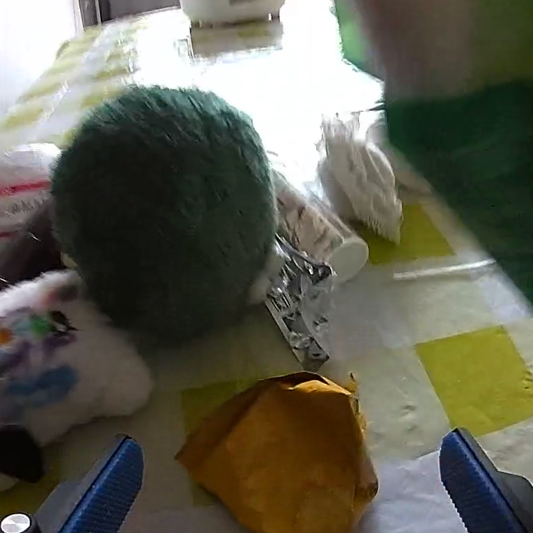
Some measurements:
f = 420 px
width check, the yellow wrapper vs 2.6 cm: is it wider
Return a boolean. True
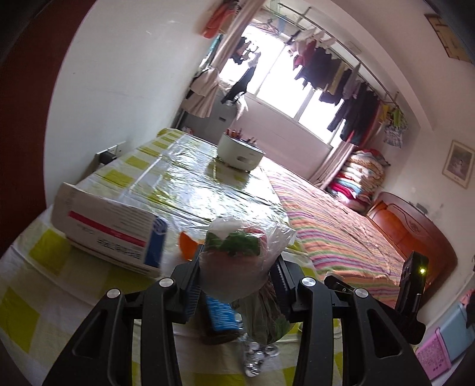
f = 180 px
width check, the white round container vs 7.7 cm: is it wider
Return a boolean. True
